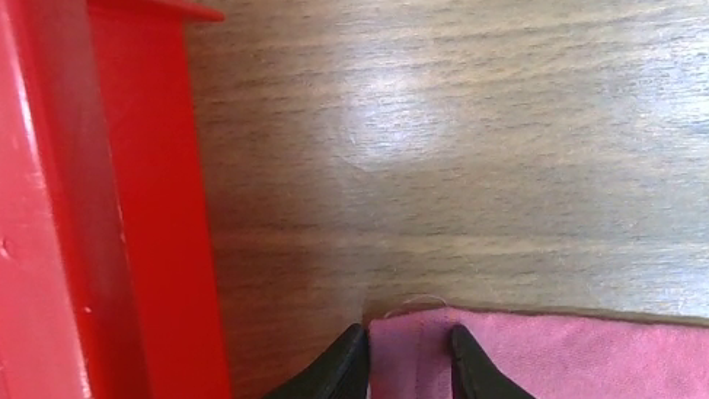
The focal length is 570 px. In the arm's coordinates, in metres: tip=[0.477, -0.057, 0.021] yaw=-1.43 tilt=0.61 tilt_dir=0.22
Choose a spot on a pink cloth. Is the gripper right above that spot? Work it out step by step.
Pink cloth: at (622, 379)
Spot straight below the gripper: (407, 331)
Gap right in the picture ≈ 0.058 m
Gap up in the picture ≈ -0.012 m
Picture right, in the arm's axes = (cos(yaw), sin(yaw)) = (cos(-1.43), sin(-1.43)) = (0.140, -0.990)
Picture up, in the arm's axes = (-sin(yaw), cos(yaw)) = (0.990, 0.140)
Move = gap right * picture right + gap up * picture up = 0.058 * (0.140, -0.990) + (-0.012) * (0.990, 0.140) = (-0.004, -0.059) m
New position = tip + move = (0.477, -0.057) + (-0.004, -0.059) = (0.473, -0.116) m
Distance to move = sqrt((-0.004)^2 + (-0.059)^2) = 0.059 m
Lined up (within 0.02 m)? 0.059 >= 0.02, so no
